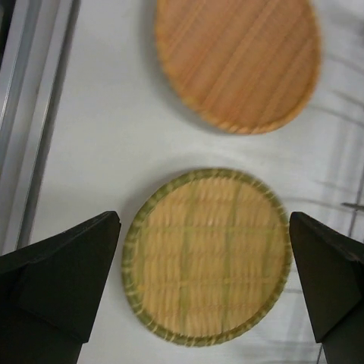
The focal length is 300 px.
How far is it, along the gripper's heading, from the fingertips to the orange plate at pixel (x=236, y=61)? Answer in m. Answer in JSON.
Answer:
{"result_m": 0.198}
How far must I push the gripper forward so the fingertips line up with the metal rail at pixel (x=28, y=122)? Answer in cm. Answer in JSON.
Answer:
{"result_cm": 13.4}
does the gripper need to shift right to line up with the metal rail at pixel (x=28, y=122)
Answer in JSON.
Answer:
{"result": false}
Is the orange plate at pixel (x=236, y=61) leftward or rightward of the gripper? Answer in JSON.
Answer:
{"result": "right"}
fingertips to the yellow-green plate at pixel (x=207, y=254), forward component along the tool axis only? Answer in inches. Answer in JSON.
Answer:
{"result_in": 2.1}
